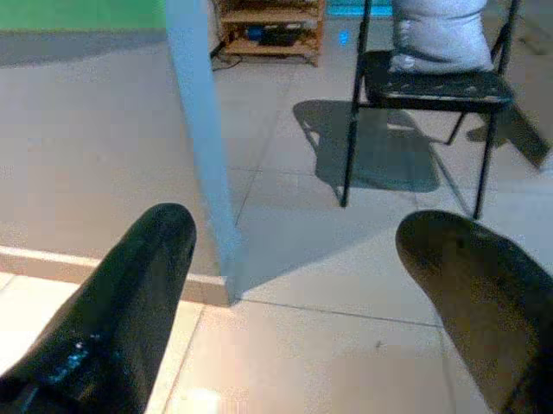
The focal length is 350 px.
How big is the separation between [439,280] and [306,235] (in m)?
0.897

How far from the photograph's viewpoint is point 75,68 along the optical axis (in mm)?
484

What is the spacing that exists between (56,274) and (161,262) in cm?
96.0

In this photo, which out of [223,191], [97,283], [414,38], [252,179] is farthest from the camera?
[252,179]

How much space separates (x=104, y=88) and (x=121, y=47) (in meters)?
0.075

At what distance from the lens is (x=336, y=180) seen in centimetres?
116.5

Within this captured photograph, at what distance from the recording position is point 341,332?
772 millimetres

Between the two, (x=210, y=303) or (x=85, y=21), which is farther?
(x=210, y=303)

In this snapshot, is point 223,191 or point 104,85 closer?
point 104,85

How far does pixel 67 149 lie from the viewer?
0.591 m

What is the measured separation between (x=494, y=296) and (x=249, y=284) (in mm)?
828

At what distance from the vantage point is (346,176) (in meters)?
1.051

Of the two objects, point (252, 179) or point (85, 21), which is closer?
point (85, 21)

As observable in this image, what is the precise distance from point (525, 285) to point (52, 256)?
3.219 feet

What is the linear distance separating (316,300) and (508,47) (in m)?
0.852

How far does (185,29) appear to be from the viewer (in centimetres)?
48.5

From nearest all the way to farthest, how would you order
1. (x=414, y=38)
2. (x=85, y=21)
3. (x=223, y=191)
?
1. (x=85, y=21)
2. (x=223, y=191)
3. (x=414, y=38)

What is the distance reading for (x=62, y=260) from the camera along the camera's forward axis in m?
0.836

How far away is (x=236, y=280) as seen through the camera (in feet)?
2.856

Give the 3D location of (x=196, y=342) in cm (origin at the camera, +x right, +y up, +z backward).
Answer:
(-17.4, -30.6, -76.9)

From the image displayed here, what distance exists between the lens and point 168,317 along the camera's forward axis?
0.080 meters

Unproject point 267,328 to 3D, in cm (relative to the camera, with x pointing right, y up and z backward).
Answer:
(-1.9, -28.0, -78.8)

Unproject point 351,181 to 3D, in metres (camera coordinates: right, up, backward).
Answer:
(0.248, 0.073, -1.159)
